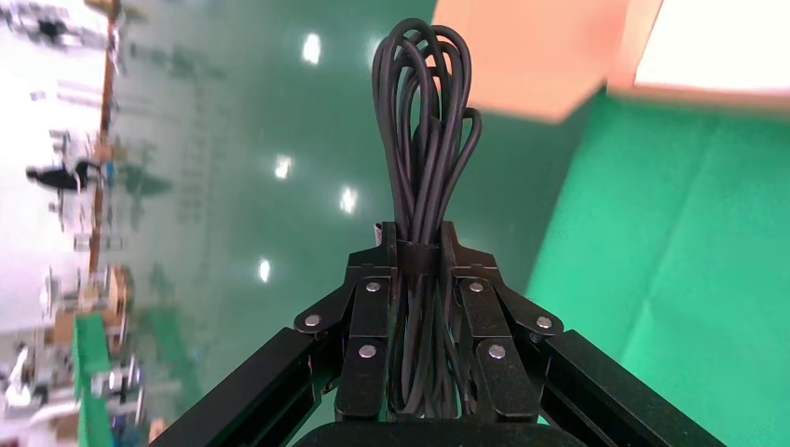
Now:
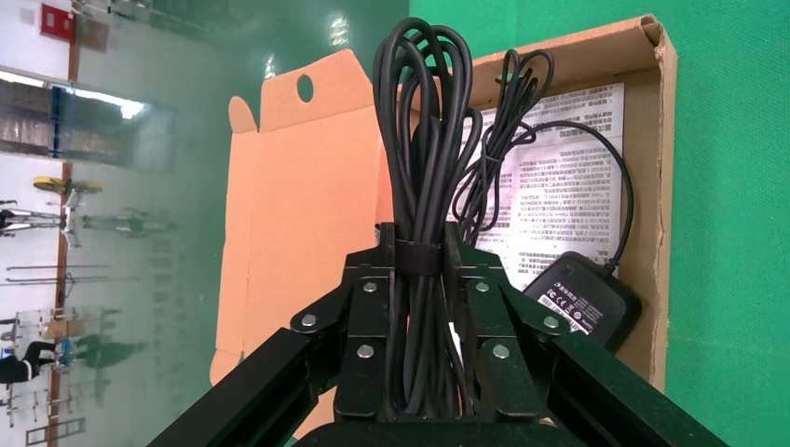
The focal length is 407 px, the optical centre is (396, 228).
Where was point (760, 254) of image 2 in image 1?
out of view
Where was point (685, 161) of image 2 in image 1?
out of view
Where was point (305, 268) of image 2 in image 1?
out of view
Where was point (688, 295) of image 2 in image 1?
out of view
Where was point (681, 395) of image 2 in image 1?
out of view
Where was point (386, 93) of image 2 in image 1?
moved
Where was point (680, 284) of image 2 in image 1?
out of view
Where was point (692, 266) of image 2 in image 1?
out of view
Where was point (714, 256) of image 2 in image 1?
out of view
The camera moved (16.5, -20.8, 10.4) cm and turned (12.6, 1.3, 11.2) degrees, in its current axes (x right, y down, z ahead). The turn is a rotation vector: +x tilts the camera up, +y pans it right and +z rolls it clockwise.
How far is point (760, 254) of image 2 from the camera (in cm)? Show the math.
In image 1: out of view, so can't triangulate
Depth ≈ 18.4 cm
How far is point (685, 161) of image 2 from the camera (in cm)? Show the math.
In image 1: out of view, so can't triangulate
Depth ≈ 20.4 cm
